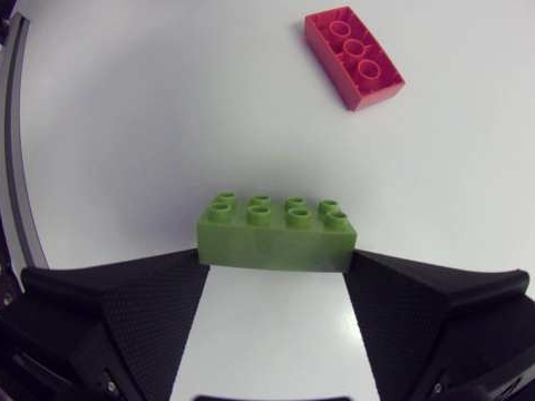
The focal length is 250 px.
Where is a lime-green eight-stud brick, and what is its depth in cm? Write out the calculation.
Location: (276, 234)
Edge pixels: (196, 227), (355, 239)
Size in the image = √((355 - 196)² + (239 - 227)²) = 159 px
True size ≈ 6.8 cm
Depth = focal length · true size / size in the image = 250 · 6.8 / 159 = 10.7 cm
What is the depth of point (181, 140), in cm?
14.3
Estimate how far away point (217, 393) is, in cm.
12.7
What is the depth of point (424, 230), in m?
0.135
